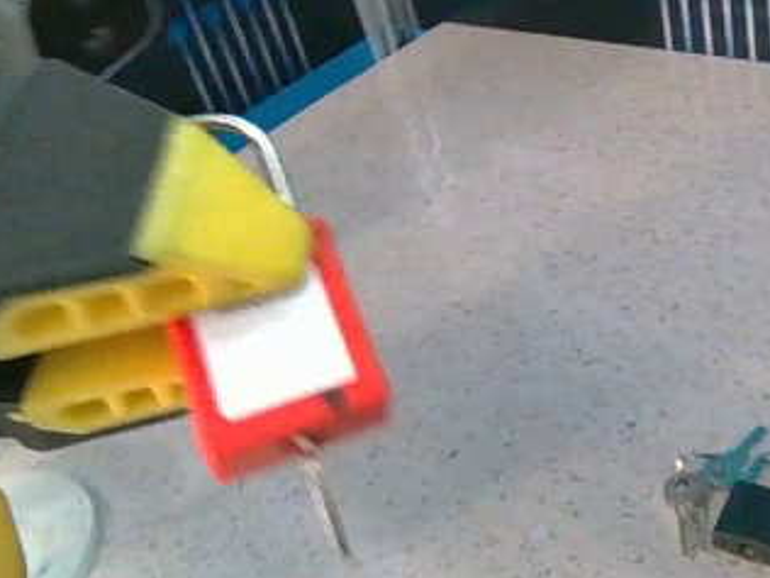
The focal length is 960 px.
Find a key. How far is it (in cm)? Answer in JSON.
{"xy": [688, 491], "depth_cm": 40.1}
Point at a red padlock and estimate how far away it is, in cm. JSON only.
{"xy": [281, 369], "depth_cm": 19.2}
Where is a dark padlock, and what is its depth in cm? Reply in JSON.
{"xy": [763, 520], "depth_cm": 37.1}
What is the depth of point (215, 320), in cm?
19.6
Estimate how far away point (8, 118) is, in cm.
18.9
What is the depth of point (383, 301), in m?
0.57
